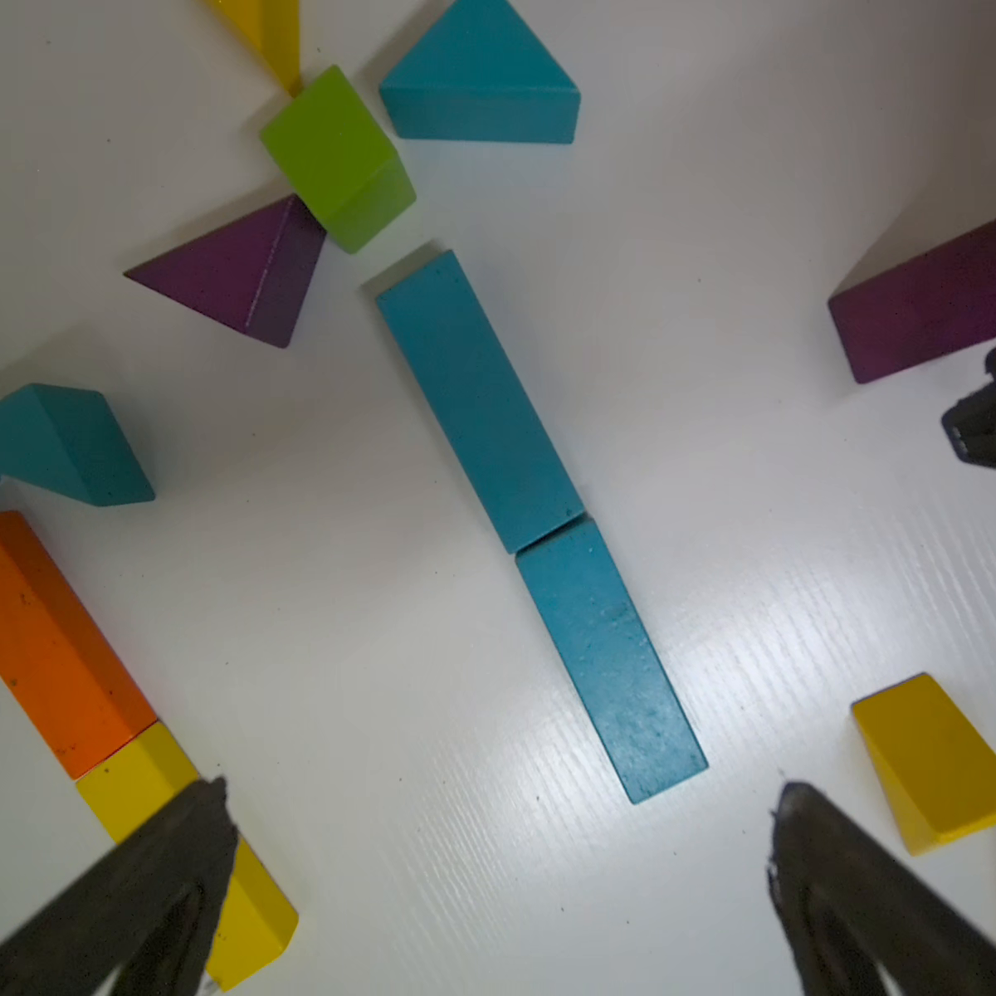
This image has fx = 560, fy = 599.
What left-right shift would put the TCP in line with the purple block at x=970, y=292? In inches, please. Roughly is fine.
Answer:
5 inches right
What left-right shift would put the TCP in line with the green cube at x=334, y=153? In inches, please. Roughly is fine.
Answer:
2 inches left
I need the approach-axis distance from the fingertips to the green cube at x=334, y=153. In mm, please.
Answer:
121 millimetres
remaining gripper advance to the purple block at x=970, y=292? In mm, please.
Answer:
106 millimetres
